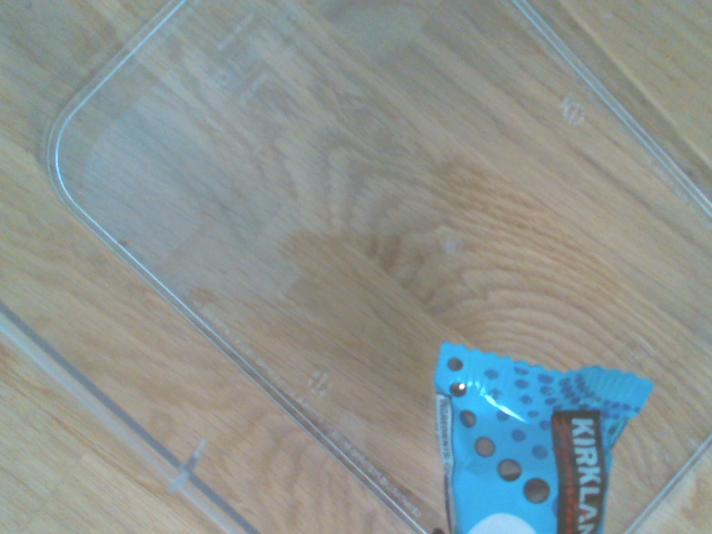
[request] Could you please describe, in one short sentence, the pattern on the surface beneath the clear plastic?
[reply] It has a wood grain pattern with curved, wavy lines.
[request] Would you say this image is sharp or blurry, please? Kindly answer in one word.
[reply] Blurry
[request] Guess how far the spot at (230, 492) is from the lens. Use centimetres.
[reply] around 22.3cm
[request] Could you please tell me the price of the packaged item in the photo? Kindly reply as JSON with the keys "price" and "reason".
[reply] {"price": null, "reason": "The price can't be told from the photo."}
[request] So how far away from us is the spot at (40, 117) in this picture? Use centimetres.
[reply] around 21.4cm
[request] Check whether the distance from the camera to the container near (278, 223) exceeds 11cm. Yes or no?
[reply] yes
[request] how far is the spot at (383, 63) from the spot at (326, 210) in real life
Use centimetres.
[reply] around 5.3cm
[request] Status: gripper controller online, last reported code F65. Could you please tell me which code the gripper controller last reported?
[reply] The code was F65.
